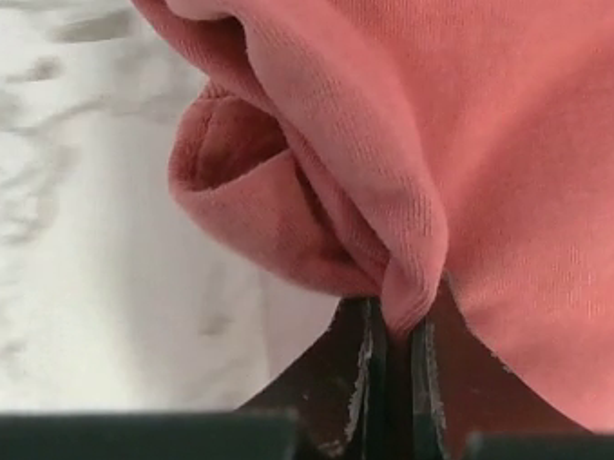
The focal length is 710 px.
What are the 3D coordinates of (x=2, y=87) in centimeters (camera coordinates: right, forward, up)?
(-9.1, 22.7, 4.3)

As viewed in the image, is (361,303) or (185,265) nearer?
(361,303)

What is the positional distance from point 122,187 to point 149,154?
0.014 meters

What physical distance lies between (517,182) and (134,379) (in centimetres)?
14.7

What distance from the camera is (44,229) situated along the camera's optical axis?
0.761ft

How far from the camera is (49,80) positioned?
0.232m

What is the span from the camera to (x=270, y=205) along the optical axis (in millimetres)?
128

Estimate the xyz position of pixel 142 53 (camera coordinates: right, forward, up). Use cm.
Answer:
(-5.4, 24.1, 5.8)

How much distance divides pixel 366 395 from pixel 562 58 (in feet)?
0.334

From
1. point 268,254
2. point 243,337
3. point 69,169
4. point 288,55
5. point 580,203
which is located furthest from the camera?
point 243,337

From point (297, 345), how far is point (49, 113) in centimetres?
11.4

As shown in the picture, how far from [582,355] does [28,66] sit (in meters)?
0.183

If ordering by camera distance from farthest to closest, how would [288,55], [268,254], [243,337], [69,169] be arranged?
[243,337] > [69,169] > [268,254] > [288,55]

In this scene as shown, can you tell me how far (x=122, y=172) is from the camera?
0.240m

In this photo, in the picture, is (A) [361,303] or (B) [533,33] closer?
(A) [361,303]

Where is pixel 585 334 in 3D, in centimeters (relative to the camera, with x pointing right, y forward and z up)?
(6.9, 16.9, -2.6)

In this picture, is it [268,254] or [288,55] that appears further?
[268,254]

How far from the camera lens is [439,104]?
0.464 feet

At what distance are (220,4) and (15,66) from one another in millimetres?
139

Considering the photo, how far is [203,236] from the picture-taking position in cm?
25.0

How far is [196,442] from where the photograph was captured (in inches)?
1.37

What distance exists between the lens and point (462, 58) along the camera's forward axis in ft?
0.462

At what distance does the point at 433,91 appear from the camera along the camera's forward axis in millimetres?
140
